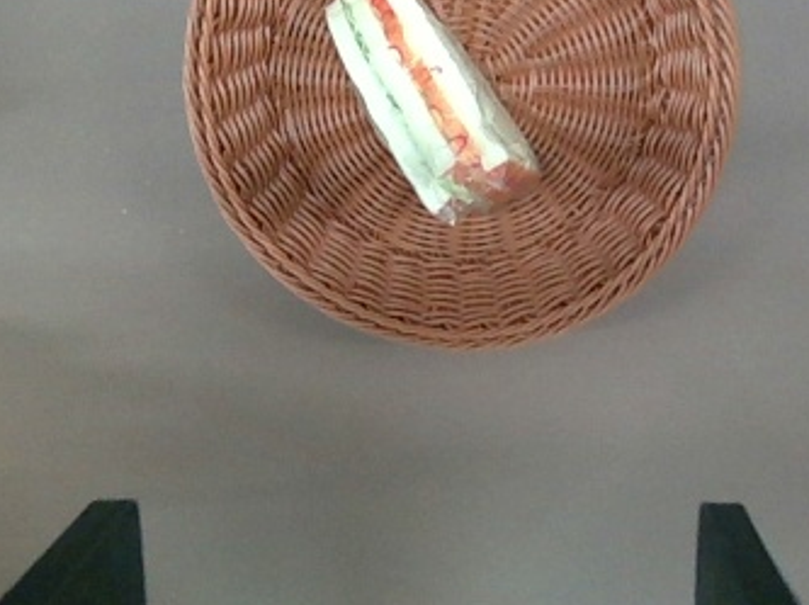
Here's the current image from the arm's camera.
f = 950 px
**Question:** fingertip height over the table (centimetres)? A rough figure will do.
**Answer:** 41 centimeters

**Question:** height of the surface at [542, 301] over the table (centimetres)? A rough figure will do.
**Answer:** 4 centimeters

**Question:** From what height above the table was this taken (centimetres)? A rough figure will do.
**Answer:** 55 centimeters

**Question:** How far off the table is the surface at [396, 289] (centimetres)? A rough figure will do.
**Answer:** 3 centimeters

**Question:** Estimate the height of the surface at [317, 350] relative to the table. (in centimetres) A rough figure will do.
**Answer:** 0 centimeters

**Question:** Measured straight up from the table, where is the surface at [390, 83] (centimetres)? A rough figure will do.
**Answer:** 9 centimeters

